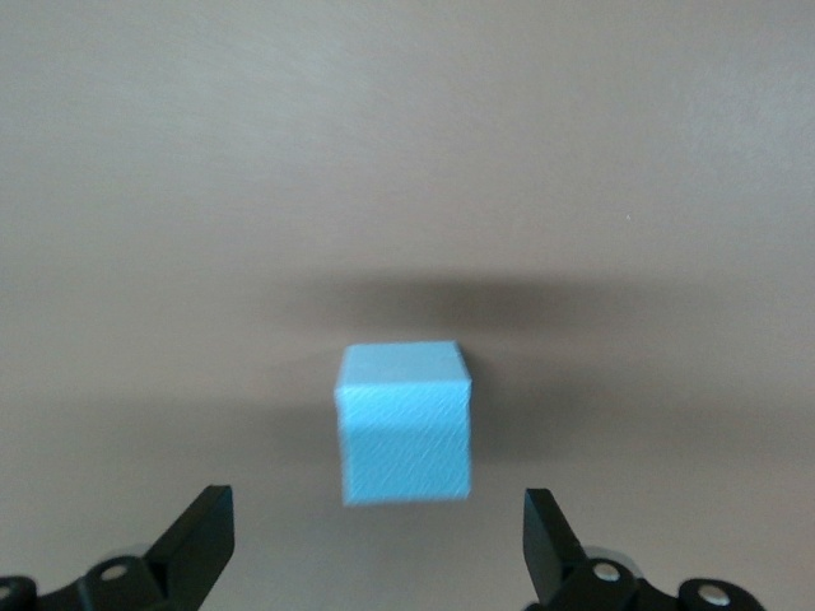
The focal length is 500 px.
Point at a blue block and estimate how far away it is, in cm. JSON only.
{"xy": [400, 393], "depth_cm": 21.6}
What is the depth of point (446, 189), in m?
0.272
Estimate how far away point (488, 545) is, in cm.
33.6
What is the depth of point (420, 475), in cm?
22.4
